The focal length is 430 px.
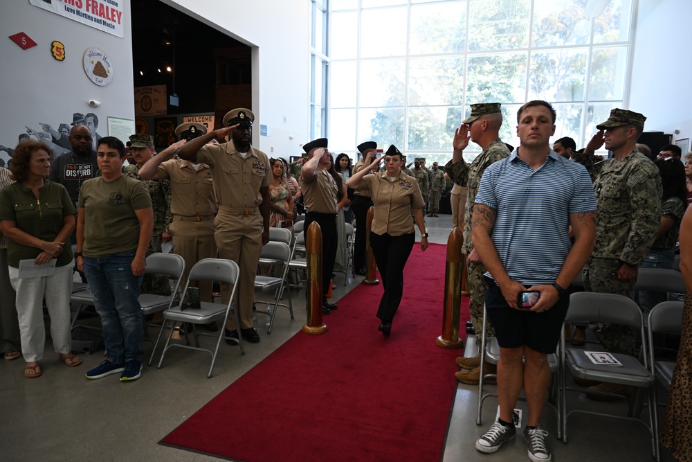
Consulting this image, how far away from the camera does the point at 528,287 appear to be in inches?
84.3

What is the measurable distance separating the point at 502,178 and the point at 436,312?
2927 millimetres

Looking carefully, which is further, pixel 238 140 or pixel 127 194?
pixel 238 140

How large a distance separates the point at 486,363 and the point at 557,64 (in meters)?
15.8

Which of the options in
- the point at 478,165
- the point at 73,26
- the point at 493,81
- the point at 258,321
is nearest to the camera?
the point at 478,165

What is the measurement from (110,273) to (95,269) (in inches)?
4.3

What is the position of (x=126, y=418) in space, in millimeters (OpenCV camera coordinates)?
(-1356, 1158, 2658)

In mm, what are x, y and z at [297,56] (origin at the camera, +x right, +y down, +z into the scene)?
(-1517, -5499, 13578)

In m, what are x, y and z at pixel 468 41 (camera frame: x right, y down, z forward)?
(4.71, -7.31, 16.61)

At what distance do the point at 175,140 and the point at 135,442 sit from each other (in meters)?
11.8

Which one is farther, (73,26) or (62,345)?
(73,26)

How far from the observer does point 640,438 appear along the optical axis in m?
2.53

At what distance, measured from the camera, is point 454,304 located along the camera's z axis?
383cm

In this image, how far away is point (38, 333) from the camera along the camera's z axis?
3.28 m

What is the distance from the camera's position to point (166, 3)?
7.55m

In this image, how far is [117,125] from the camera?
6.29 m

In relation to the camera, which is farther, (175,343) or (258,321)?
(258,321)

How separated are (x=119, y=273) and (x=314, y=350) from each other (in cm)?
168

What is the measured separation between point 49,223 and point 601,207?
4.08 meters

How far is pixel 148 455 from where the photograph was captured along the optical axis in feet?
7.58

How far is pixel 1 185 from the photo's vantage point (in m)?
3.40

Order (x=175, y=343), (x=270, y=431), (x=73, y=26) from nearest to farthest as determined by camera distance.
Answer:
1. (x=270, y=431)
2. (x=175, y=343)
3. (x=73, y=26)

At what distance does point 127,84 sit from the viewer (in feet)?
21.2
